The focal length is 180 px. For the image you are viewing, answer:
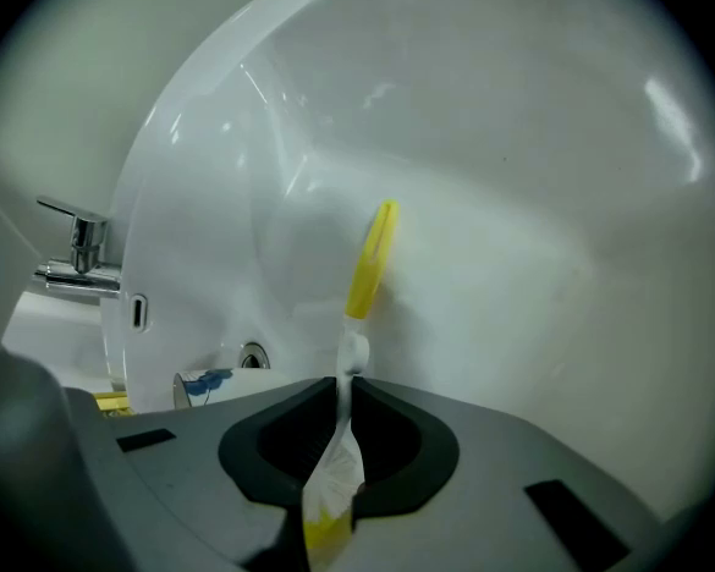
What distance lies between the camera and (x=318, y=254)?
0.166 metres

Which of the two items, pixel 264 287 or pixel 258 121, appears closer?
pixel 258 121

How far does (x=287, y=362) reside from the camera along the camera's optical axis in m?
0.181

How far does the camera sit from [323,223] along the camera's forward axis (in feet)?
0.531

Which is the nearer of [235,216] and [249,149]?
[249,149]

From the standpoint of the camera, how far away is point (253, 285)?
0.193 meters

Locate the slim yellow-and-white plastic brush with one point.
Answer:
(369, 265)

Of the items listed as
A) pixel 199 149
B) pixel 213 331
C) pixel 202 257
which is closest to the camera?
pixel 199 149

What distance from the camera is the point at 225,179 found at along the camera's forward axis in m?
0.136

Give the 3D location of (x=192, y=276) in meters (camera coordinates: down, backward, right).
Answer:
(-0.009, -0.156, -0.175)

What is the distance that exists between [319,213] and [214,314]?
0.173 meters

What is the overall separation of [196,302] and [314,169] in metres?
0.195

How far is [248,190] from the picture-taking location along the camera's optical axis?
0.154 meters

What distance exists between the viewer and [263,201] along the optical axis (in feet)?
0.547

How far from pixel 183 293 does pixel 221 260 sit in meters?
0.059

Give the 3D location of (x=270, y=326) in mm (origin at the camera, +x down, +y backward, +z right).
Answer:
(45, -187, -94)

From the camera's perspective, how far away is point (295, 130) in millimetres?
139

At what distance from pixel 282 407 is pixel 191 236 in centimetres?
18.1
